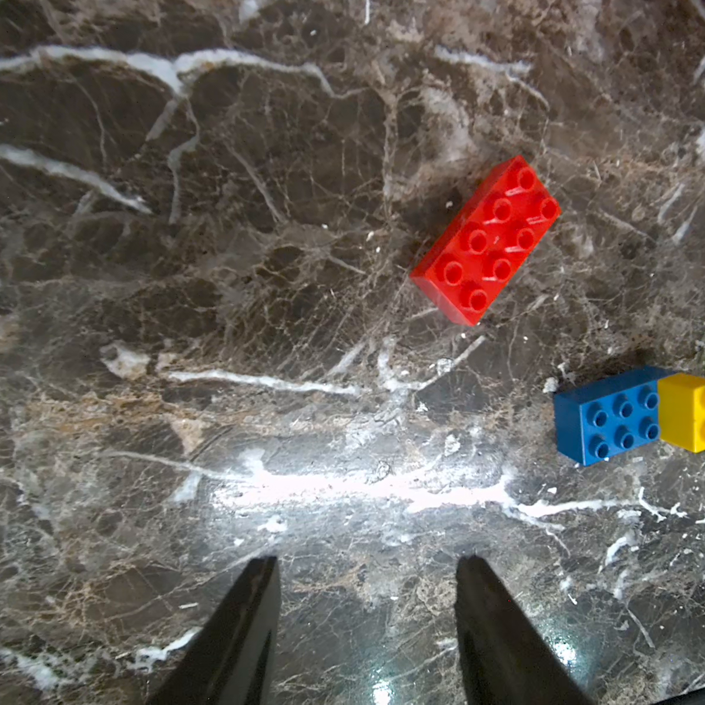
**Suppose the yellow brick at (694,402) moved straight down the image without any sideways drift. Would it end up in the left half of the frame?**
no

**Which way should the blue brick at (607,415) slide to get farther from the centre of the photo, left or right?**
right

